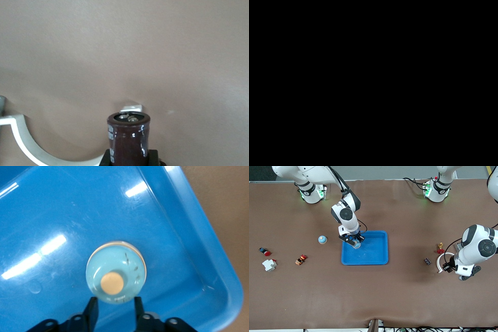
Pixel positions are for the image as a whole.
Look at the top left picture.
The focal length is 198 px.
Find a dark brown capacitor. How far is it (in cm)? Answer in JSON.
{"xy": [127, 142], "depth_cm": 12.5}
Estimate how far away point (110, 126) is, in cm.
12.8
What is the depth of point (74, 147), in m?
0.296
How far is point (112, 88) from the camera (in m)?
0.279
